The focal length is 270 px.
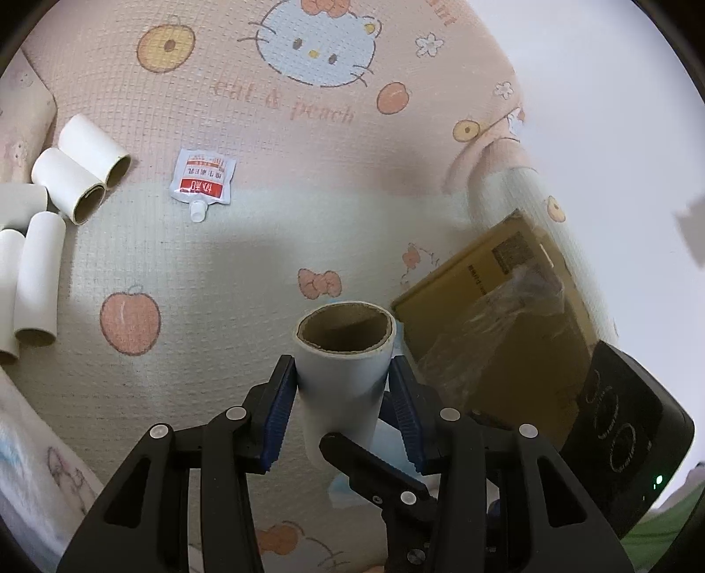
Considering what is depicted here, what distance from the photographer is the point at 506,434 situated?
0.231 feet

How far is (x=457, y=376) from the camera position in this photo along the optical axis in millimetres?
266

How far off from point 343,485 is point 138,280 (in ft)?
0.829

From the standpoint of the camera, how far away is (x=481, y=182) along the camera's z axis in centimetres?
49.6

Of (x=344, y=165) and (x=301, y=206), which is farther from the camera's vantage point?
(x=344, y=165)

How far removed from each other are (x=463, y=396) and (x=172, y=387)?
28.0 cm

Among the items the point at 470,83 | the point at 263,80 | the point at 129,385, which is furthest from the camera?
the point at 470,83

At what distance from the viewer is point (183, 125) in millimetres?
220

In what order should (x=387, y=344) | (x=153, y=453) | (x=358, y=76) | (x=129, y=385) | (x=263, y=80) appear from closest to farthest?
(x=153, y=453) → (x=387, y=344) → (x=129, y=385) → (x=263, y=80) → (x=358, y=76)

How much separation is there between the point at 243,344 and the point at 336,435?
13.2 cm

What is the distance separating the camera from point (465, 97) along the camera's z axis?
0.410 metres

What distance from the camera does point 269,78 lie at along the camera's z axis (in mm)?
246

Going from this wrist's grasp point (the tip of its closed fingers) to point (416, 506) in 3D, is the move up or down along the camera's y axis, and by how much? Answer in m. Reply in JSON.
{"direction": "down", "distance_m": 0.054}

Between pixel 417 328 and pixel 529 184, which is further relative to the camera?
pixel 529 184

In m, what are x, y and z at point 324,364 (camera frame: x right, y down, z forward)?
(-0.010, 0.027, 0.100)

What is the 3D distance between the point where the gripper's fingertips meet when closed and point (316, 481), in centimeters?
14.2

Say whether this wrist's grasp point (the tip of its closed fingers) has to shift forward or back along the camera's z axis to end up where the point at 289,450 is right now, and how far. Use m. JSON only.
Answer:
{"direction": "forward", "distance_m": 0.063}

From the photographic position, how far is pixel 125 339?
153 mm

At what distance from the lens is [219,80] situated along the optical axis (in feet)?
0.691

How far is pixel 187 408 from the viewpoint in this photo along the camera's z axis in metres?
0.163

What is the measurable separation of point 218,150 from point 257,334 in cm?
22.8

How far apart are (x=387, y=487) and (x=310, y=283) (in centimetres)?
21.8

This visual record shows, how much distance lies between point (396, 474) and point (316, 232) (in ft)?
0.909

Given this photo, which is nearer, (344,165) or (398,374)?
(398,374)

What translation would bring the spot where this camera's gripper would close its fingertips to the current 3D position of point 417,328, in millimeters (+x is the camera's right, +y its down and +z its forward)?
(79, 5, 173)

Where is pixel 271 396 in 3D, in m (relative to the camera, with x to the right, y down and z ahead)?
(-0.028, 0.037, 0.089)

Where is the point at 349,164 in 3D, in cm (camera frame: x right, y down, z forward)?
(0.0, -21.1, 40.7)
